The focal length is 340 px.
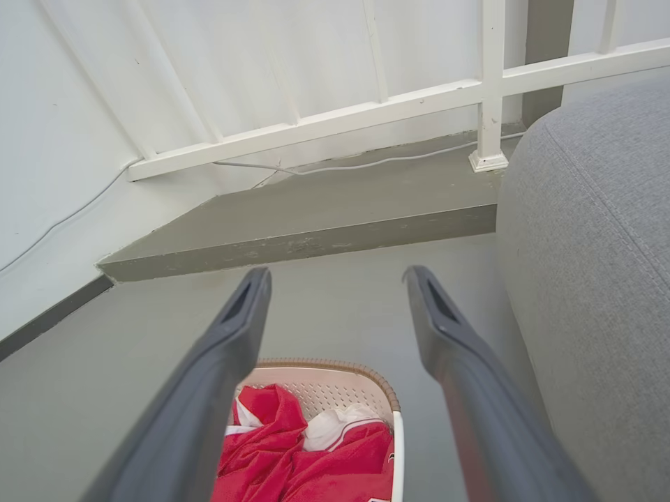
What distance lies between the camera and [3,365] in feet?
2.64

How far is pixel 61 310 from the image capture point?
34.36 inches

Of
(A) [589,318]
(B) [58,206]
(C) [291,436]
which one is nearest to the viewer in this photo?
(A) [589,318]

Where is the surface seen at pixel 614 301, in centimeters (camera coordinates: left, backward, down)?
(-18.8, -23.0, 3.4)

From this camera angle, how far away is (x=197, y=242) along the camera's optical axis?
0.84 m

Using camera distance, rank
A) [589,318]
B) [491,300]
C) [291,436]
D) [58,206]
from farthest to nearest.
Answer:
1. [58,206]
2. [491,300]
3. [291,436]
4. [589,318]

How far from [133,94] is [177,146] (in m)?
0.15

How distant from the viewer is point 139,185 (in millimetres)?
873

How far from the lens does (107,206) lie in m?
0.85

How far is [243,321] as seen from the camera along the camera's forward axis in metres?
0.08

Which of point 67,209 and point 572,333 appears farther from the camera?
point 67,209

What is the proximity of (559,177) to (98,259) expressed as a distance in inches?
39.87

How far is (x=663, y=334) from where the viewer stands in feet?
0.64

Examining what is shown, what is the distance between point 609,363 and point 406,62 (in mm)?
820

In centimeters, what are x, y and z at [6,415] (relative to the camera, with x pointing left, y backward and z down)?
(69.6, -67.9, 35.1)

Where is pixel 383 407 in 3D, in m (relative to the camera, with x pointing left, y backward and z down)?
(-0.058, -0.412, 0.187)

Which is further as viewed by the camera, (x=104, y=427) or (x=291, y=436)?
(x=104, y=427)

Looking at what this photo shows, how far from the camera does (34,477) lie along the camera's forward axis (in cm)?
55.7

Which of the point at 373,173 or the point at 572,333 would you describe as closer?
the point at 572,333

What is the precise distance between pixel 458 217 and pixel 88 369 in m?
0.84

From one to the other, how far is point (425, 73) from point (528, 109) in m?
0.26

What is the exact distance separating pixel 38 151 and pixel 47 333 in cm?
46.4

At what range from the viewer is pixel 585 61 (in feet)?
1.98
